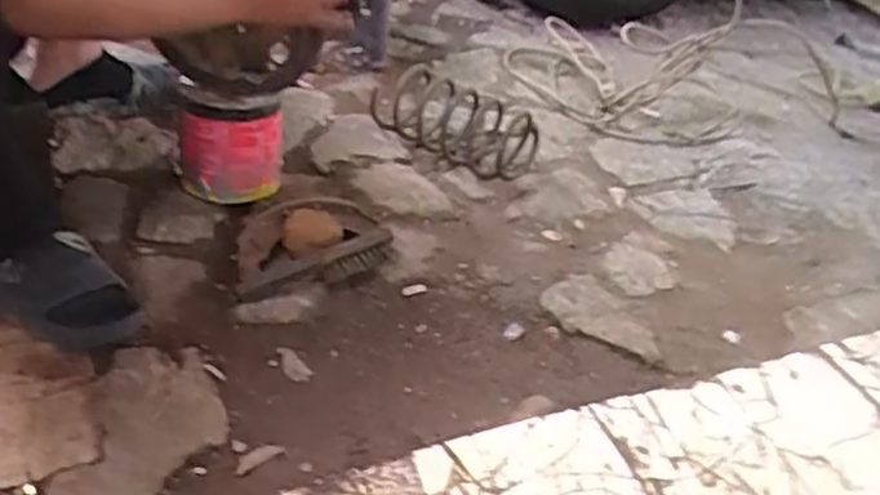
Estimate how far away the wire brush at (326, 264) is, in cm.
110.9
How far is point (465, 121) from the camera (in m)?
1.369
